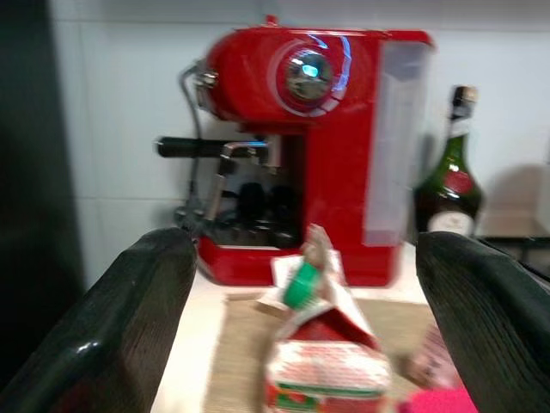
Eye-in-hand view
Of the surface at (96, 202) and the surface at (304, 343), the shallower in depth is the surface at (304, 343).
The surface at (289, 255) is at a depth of 15 in.
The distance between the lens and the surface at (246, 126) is 15 in.
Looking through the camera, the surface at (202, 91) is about 15 in away.
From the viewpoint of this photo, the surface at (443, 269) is 3 in away.
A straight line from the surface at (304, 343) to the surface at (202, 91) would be 12 in long.
